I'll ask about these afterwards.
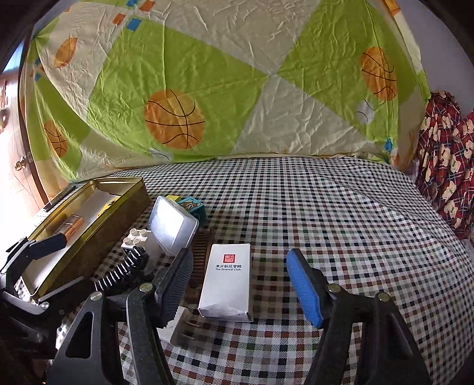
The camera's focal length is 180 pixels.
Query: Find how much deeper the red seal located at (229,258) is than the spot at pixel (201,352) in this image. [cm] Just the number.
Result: 5.7
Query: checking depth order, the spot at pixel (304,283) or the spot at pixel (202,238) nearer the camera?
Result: spot at pixel (304,283)
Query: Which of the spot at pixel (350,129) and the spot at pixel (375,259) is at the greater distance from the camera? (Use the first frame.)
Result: spot at pixel (350,129)
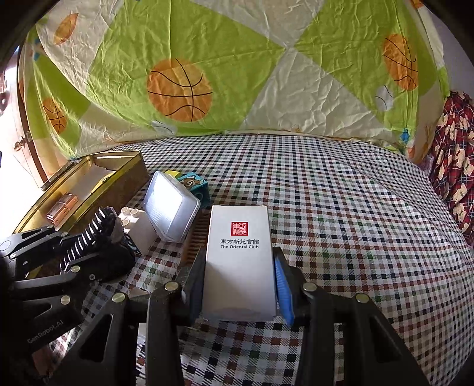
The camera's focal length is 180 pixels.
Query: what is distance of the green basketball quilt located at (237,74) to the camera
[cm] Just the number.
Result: 30.1
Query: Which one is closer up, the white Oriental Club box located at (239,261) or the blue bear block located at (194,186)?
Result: white Oriental Club box
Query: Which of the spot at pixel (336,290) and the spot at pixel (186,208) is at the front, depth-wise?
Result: spot at pixel (336,290)
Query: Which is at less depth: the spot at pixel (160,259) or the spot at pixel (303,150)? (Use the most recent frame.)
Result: spot at pixel (160,259)
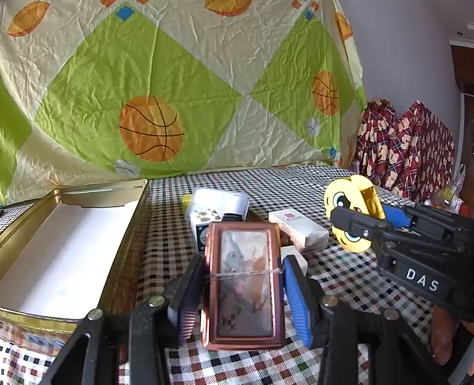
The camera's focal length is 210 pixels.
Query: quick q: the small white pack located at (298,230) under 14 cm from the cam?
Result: no
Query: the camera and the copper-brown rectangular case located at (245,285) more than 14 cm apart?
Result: no
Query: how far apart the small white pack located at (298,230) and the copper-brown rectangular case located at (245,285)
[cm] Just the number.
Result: 14.9
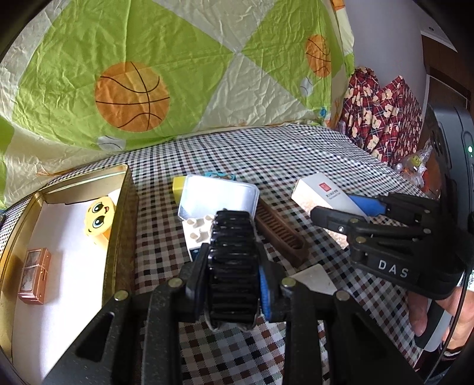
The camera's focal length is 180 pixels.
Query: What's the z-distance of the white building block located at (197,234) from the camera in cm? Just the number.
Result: 13.9
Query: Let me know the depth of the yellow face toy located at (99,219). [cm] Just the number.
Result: 14.8
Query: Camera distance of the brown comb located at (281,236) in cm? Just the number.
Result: 17.6
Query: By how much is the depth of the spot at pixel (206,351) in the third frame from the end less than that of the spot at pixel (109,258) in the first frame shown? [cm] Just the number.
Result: 10.0
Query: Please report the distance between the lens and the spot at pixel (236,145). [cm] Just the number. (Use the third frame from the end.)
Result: 36.8
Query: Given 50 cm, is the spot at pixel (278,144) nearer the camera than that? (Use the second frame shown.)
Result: yes
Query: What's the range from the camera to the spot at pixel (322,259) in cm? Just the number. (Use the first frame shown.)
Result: 18.5
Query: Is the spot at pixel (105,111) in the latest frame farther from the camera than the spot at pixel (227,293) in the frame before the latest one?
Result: yes
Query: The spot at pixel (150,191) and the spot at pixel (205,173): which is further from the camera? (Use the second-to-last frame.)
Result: spot at pixel (205,173)
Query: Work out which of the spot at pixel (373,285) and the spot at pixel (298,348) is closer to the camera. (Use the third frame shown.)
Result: spot at pixel (298,348)
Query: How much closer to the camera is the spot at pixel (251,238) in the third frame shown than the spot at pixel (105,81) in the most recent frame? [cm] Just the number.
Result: 10.4
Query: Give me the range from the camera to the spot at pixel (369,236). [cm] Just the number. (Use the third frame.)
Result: 12.4
